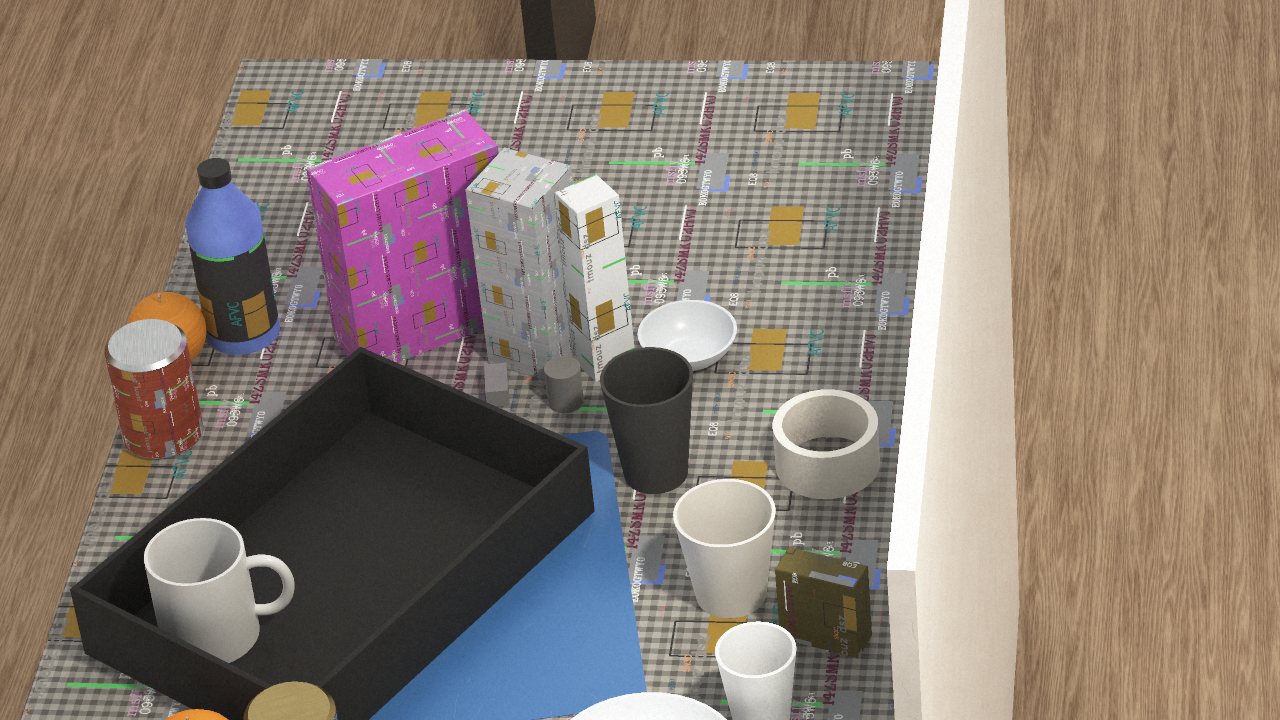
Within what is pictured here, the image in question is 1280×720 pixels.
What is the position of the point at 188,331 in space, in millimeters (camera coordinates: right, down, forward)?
(-416, -26, 3649)

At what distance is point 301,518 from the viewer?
3503mm

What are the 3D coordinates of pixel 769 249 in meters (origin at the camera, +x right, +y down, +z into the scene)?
(0.123, -0.105, 3.755)

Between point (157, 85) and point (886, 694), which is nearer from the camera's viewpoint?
point (886, 694)

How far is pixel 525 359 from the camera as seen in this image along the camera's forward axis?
142.75 inches

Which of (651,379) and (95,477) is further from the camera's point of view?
(95,477)

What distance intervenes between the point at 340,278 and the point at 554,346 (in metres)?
0.204

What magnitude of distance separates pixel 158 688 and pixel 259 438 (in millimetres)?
259

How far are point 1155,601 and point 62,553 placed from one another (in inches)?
50.07

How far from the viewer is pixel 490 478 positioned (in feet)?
11.564

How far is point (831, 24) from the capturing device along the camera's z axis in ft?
17.585

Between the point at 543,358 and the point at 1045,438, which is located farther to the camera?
the point at 1045,438

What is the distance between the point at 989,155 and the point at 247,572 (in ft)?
2.730

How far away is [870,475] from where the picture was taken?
3.480 meters

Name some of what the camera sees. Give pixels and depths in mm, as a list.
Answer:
- box [824,601]: 3289 mm

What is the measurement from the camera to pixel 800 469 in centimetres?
346.0

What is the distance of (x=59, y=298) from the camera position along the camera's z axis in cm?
502.5

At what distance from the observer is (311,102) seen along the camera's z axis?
4.001m
